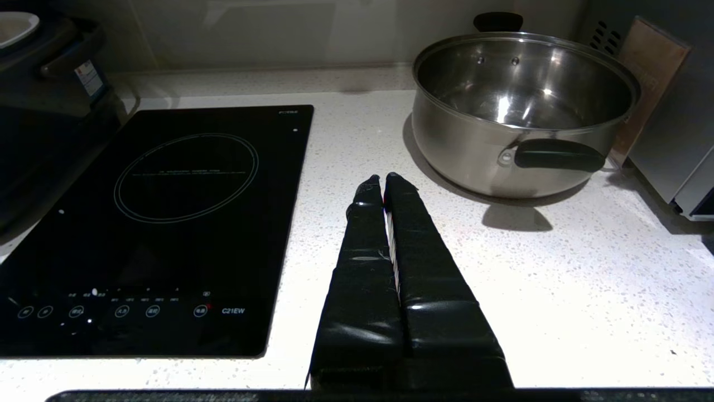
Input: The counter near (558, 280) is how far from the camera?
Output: 31.0 cm.
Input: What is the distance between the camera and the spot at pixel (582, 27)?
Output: 48.8 cm.
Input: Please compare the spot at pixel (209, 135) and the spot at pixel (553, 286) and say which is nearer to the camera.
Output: The spot at pixel (553, 286).
